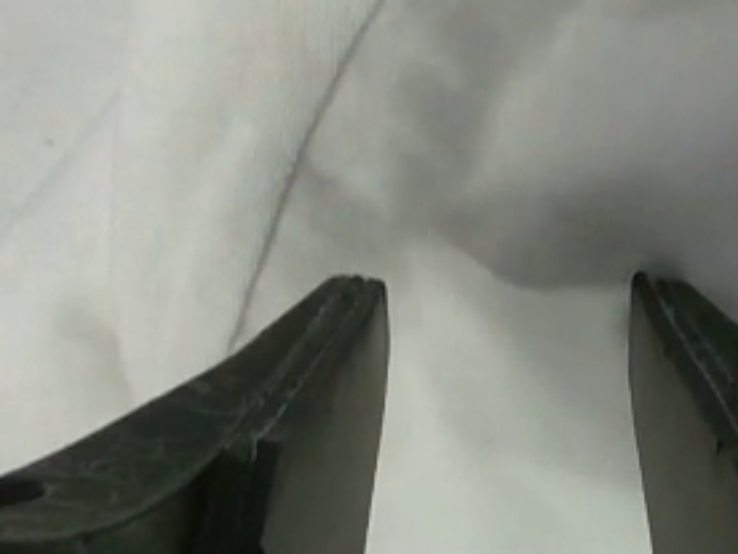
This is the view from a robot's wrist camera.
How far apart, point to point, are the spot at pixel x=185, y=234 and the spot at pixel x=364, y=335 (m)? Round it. About 0.05m
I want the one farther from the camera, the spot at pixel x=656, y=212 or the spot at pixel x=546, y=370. The spot at pixel x=546, y=370
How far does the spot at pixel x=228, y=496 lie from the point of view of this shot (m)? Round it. About 0.08m
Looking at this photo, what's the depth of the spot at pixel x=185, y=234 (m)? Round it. About 0.16m
